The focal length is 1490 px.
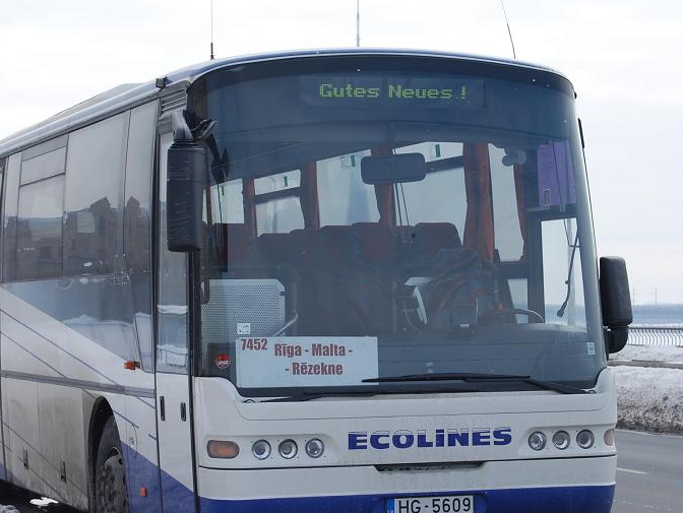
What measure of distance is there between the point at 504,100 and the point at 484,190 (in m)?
0.61

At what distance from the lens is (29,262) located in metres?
12.6

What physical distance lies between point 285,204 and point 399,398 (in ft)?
4.27

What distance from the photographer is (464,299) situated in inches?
347

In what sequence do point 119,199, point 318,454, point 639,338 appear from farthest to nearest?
point 639,338, point 119,199, point 318,454

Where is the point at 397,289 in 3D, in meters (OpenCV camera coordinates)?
(0.33, 0.19, 8.72)

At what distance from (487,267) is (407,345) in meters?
0.76

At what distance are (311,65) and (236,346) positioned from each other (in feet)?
5.85

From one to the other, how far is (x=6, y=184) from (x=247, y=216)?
5875 mm

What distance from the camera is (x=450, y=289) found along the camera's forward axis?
8799mm

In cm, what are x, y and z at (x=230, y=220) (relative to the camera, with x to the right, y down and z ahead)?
(-65, -21, 863)

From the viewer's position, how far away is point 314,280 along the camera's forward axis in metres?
8.63

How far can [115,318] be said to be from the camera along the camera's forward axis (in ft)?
33.7

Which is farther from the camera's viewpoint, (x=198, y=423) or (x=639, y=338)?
(x=639, y=338)

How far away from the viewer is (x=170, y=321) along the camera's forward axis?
908cm

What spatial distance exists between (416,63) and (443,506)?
2.71m

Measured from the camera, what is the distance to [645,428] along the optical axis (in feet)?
81.0

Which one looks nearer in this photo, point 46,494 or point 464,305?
point 464,305

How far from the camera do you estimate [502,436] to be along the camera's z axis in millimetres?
8700

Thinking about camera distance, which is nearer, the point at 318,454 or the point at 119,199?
the point at 318,454

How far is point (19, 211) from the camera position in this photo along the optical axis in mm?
13242

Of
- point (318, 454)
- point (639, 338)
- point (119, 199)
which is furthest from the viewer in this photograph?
point (639, 338)

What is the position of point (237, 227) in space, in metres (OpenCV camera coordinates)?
(-0.61, -0.17, 8.63)
